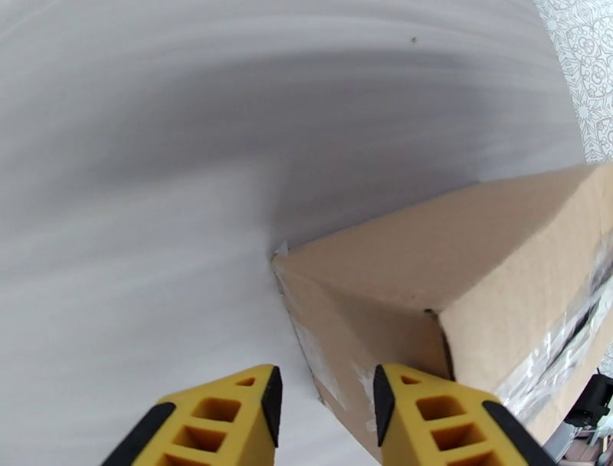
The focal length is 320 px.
closest to cam between the surface at (x=421, y=389) and the surface at (x=204, y=79)?
the surface at (x=421, y=389)

what depth is the surface at (x=257, y=13) at
Give it in centimeters.
21.7 cm

Tell me the distance from the camera to the surface at (x=98, y=136). Give it in centimeters.
17.3 cm

